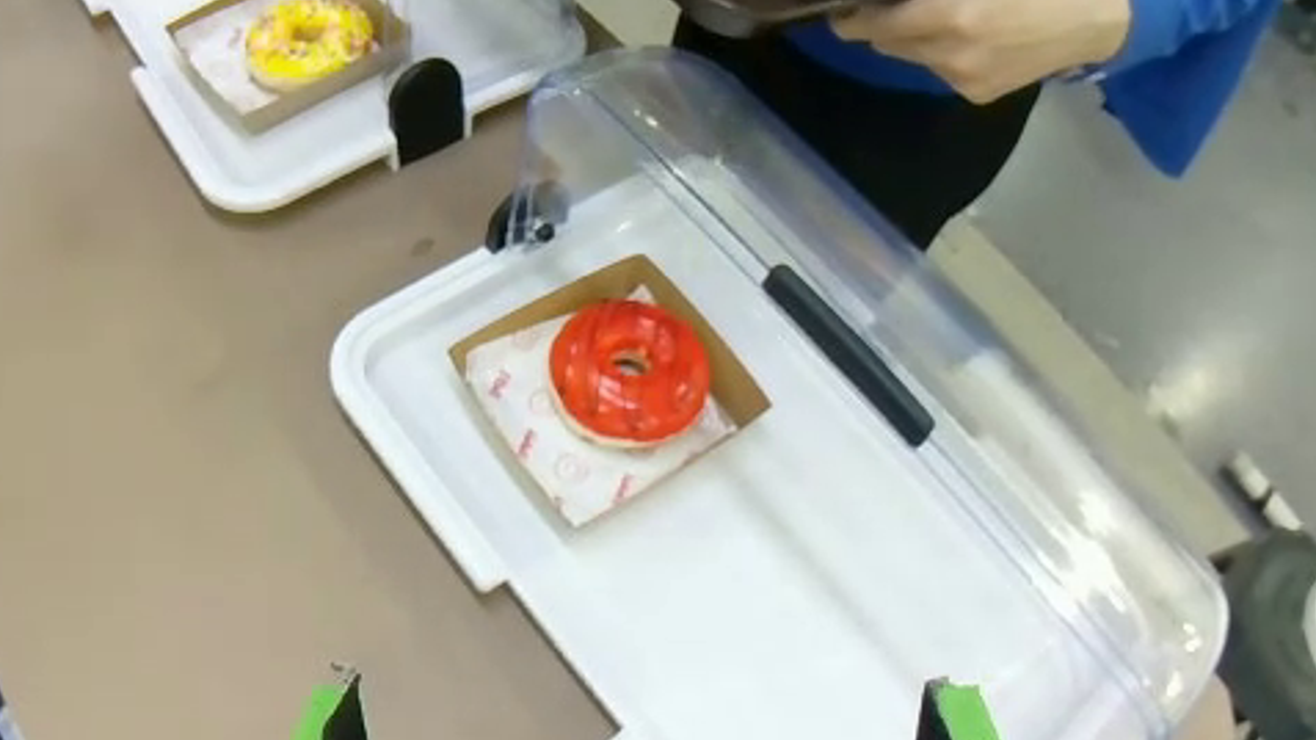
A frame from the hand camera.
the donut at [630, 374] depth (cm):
56
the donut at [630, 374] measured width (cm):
9
